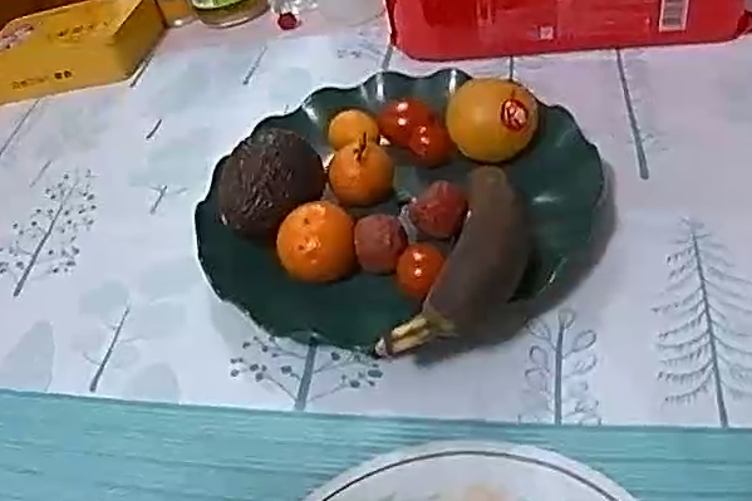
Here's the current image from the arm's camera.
Query: Would shifting the avocado a little to the left in the picture bring it closer to the red tomato located at (421, 255) there?
Result: no
Query: Viewed upside down, would the avocado look lower in the photo than the red tomato located at (421, 255)?
Result: yes
Query: If a scanner swept across the photo starting from its right edge, which would it reach first, the avocado or the red tomato located at (421, 255)?
Result: the red tomato
Query: Scanning this photo from bottom to top, which do you reach first, the avocado or the red tomato located at (421, 255)?
Result: the red tomato
Query: Swinging the camera right or left would put the dark green fruit plate located at (560, 176) farther from the centre of view. Which is it?
Result: left
